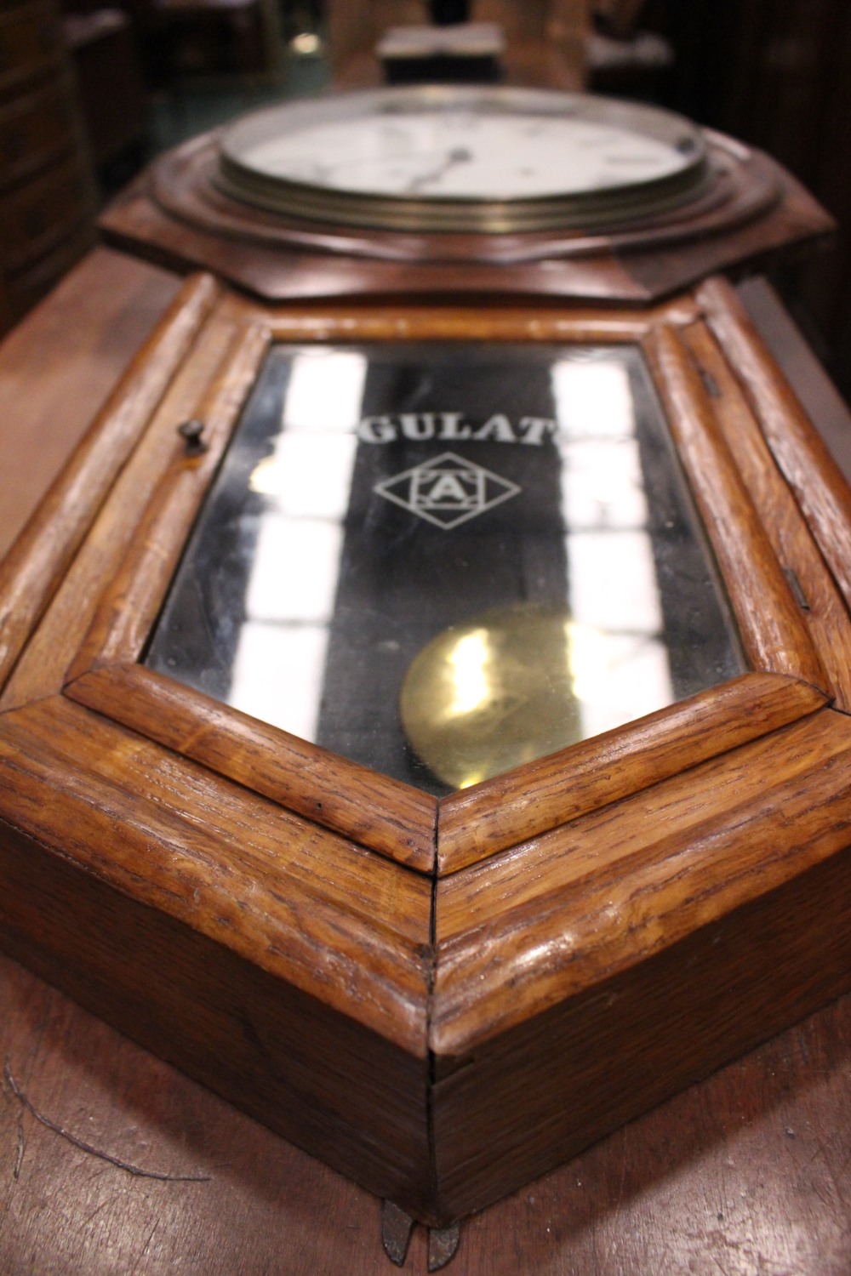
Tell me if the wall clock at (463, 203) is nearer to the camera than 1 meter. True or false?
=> true
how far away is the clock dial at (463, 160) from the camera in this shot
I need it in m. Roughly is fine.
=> Close to 0.95 meters.
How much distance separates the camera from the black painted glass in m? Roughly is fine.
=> The black painted glass sits about 0.63 meters away.
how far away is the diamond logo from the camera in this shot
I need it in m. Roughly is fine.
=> The depth is 0.66 meters.
